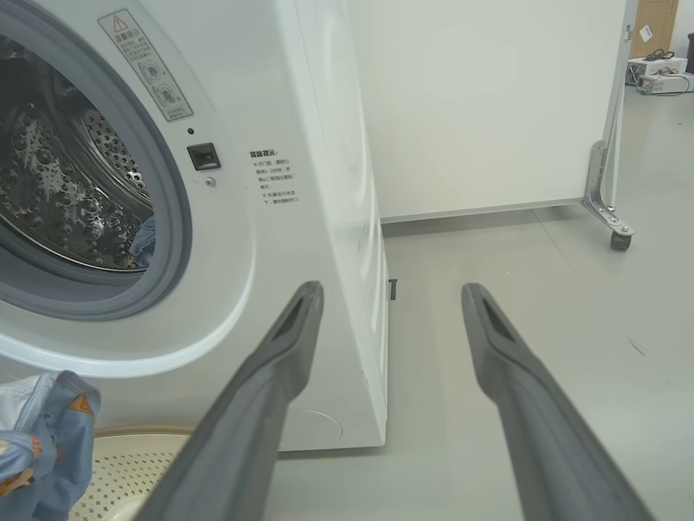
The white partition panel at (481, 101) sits 83.1 centimetres from the camera.
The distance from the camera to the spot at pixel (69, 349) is 46.8 centimetres.
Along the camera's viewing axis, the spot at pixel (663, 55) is 206.2 centimetres out.
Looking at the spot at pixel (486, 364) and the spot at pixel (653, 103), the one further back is the spot at pixel (653, 103).
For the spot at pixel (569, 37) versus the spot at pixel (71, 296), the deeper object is the spot at pixel (569, 37).
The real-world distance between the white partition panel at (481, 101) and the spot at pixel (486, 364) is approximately 89.6 centimetres.
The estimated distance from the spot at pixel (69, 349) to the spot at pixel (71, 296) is 8.2 centimetres.
